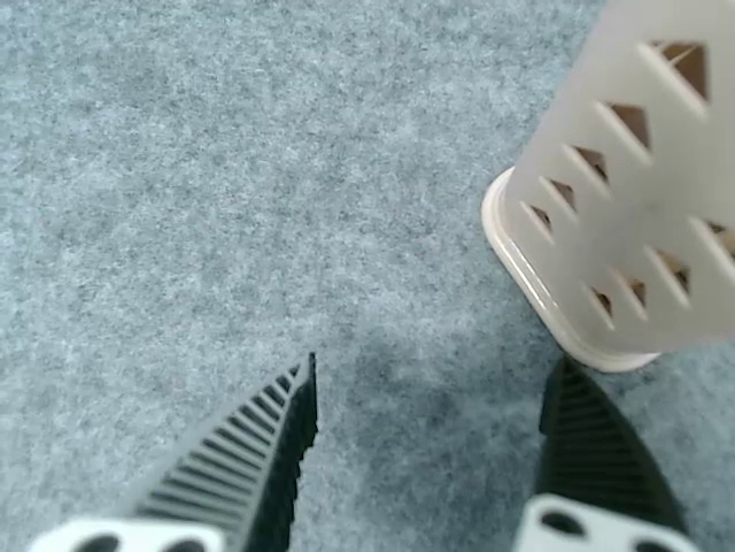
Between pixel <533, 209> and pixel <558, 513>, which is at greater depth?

Between pixel <533, 209> and pixel <558, 513>, the one lying at greater depth is pixel <533, 209>.

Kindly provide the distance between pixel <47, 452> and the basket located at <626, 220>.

The distance from pixel <47, 452> to the basket located at <626, 220> is 14.8cm.

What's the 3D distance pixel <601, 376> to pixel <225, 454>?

The distance of pixel <601, 376> from pixel <225, 454> is about 10.1cm.

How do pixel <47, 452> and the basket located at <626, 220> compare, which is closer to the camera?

The nearer to the camera, of pixel <47, 452> and the basket located at <626, 220>, is the basket located at <626, 220>.

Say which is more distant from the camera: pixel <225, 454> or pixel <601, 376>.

Measured from the camera, the farther of pixel <225, 454> and pixel <601, 376> is pixel <601, 376>.

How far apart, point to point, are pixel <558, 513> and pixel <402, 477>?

The direct distance between pixel <558, 513> and pixel <402, 477> works out to 6.7cm.

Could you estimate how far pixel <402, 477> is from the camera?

Pixel <402, 477> has a depth from the camera of 13.5cm.

